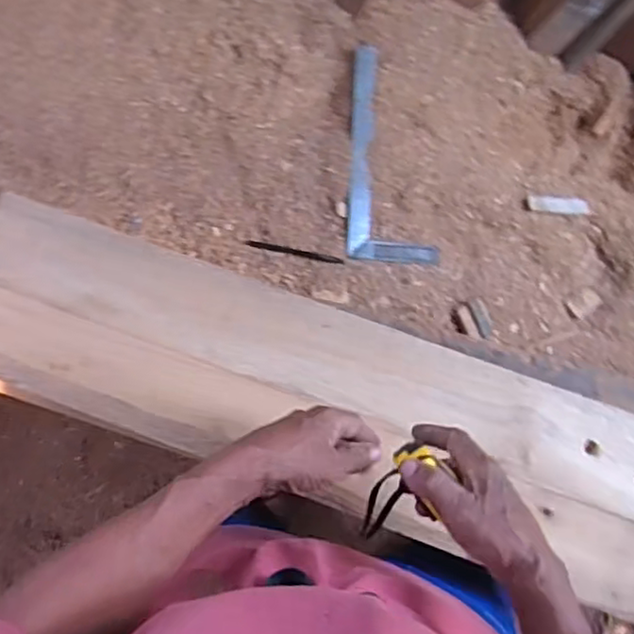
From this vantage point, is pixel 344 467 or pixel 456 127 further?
pixel 456 127

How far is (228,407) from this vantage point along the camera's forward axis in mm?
706

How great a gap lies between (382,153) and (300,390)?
1.329 ft

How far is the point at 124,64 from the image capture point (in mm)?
949

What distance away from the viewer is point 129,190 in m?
0.93

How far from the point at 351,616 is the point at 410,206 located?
67.2 cm

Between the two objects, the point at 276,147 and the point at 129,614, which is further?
the point at 276,147

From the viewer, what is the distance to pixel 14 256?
71.2 cm

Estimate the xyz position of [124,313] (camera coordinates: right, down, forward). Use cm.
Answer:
(-20.7, -0.3, 69.3)

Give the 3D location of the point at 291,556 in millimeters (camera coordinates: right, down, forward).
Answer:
(-22, 192, 524)

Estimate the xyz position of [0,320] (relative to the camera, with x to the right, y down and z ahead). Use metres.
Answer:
(-0.348, 0.004, 0.705)

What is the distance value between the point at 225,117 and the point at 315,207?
0.18 m

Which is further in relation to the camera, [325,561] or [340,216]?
[340,216]

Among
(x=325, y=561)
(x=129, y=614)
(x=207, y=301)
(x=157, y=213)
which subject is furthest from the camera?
(x=157, y=213)

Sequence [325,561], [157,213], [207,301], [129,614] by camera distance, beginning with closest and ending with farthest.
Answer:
[129,614], [325,561], [207,301], [157,213]

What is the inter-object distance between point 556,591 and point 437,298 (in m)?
0.51

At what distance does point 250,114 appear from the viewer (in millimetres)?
955

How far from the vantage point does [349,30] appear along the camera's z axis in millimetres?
981

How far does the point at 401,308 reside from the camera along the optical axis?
92.9 cm

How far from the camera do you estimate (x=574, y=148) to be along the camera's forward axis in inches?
42.58

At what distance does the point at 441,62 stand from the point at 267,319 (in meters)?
0.49

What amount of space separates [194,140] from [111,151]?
0.393ft

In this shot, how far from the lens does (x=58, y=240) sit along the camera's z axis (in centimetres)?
70.9
